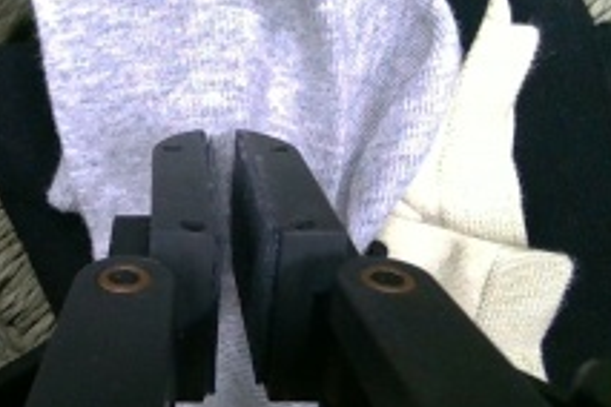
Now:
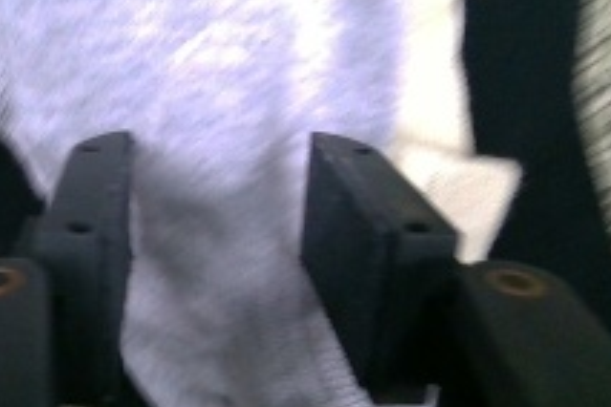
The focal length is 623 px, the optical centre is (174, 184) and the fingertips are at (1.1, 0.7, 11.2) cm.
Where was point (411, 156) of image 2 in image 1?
[462, 244]
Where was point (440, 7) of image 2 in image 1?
[495, 114]
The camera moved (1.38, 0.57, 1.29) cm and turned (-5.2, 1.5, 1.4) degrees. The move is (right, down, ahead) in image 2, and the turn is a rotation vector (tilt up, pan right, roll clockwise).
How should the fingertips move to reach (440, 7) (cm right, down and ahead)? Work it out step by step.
Match in image 1: (495, 114)
Lens distortion: small
With the camera's turn undone = (495, 114) rotated by (5.2, -1.5, -1.4) degrees = (477, 50)
Parallax in y = 50 - 7 = 43 px
Pixels from centre = 50 - 184 = -134 px
Depth = (focal length * move down - pixels from centre * move ahead) / parallax = (623 * 0.57 - (-134) * 1.29) / 43 = (355.11 - (-172.86)) / 43 = 527.97 / 43 = 12.3 cm
Right of the camera = (x - centre x) * depth / focal length = (440 - 174) * 12.3 / 623 = 5.3 cm
Down from the camera = (y - centre y) * depth / focal length = (7 - 184) * 12.3 / 623 = -3.5 cm
Offset = (right, down, depth) - fingertips = (5.3, -3.5, 12.3) - (1.1, 0.7, 11.2) = (4.2, -4.2, 1.1) cm
Would closing now pinch that exact spot? no
